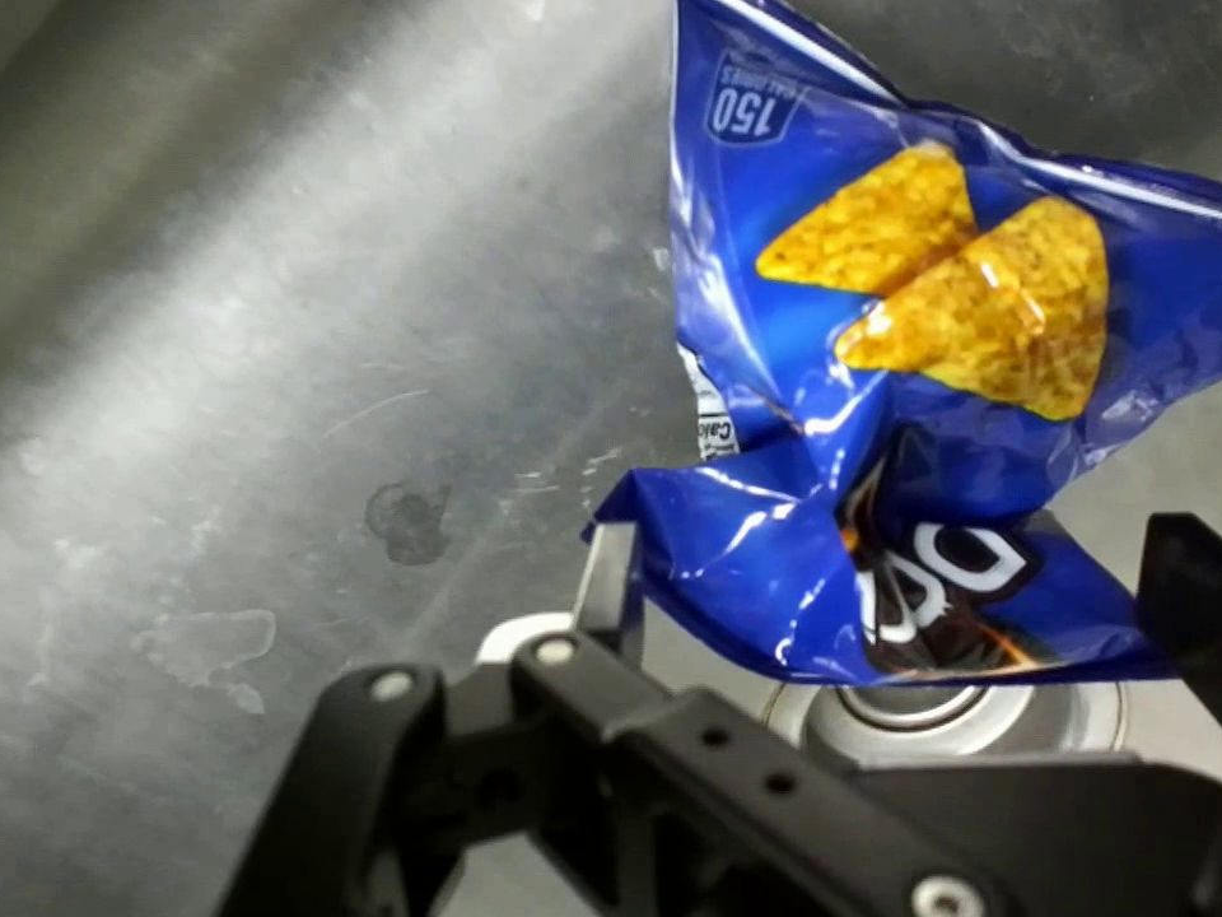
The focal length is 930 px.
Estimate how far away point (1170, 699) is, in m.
0.288
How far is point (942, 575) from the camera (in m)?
0.172
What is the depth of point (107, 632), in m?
0.241
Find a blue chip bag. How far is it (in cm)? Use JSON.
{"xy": [965, 294], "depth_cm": 14.7}
